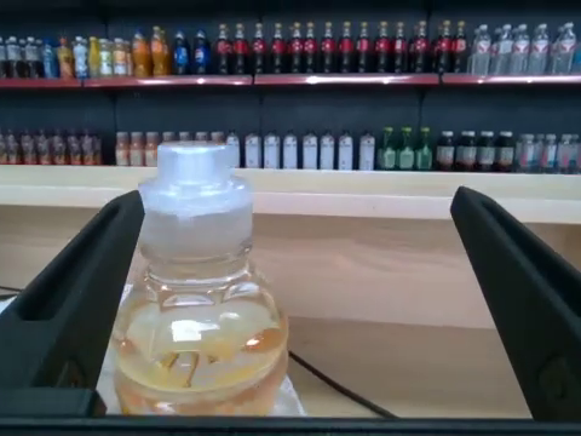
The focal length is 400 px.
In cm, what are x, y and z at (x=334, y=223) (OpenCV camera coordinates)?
(4.8, 0.6, 43.1)

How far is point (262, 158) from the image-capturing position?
180.8 cm

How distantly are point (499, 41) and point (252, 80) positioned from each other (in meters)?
1.04

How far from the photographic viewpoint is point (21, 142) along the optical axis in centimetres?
156.0

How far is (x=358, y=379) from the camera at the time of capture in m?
0.37

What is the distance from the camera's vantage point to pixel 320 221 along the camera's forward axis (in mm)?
431

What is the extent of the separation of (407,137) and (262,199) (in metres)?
1.69

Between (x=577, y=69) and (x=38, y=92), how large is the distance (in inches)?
95.79

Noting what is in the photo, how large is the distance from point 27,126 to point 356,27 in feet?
5.36

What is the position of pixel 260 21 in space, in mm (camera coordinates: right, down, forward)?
(-128, -837, 1654)

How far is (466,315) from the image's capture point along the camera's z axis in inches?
17.67

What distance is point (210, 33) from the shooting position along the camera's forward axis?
1.68 m

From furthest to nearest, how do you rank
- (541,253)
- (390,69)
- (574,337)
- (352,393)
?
1. (390,69)
2. (352,393)
3. (541,253)
4. (574,337)

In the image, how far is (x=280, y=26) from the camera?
1.64m

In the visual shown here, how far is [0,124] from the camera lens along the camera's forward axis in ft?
6.12

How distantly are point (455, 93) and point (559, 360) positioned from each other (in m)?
1.97

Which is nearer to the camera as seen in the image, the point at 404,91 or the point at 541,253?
the point at 541,253

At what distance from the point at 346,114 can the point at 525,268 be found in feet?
6.14

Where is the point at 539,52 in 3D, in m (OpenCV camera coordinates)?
(1.020, -0.680, 1.644)

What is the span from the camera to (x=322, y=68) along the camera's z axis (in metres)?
1.64

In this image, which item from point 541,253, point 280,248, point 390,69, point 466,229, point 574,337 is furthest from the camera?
point 390,69

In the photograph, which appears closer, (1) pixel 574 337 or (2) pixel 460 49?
(1) pixel 574 337

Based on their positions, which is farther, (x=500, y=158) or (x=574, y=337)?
(x=500, y=158)
